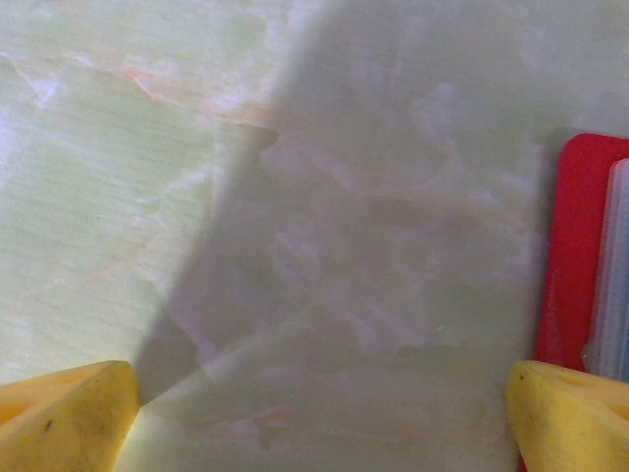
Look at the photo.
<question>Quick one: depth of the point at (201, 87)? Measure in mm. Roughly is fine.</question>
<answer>roughly 101mm</answer>
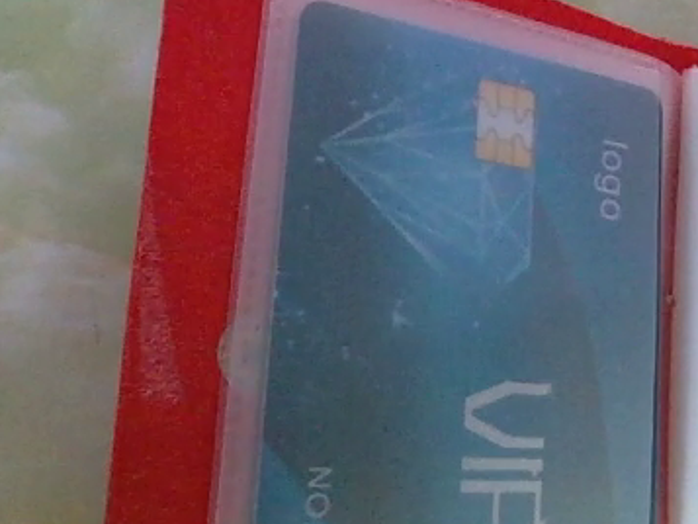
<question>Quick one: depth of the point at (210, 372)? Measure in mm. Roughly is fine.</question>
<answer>roughly 86mm</answer>
